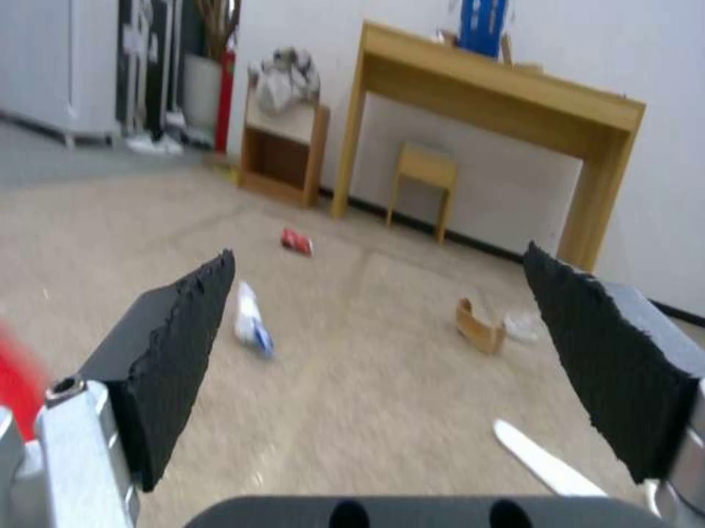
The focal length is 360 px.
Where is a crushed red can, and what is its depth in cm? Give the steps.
Location: (297, 243)
Edge pixels: (281, 236), (312, 247)
Size in the image = √((312 − 281)² + (247 − 236)²) = 33 px
Real size ≈ 12.2 cm
Depth = focal length × real size ÷ size in the image = 360 × 12.2 ÷ 33 = 133.1 cm
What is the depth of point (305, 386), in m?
0.74
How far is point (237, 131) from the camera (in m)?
2.49
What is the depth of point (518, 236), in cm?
228.1
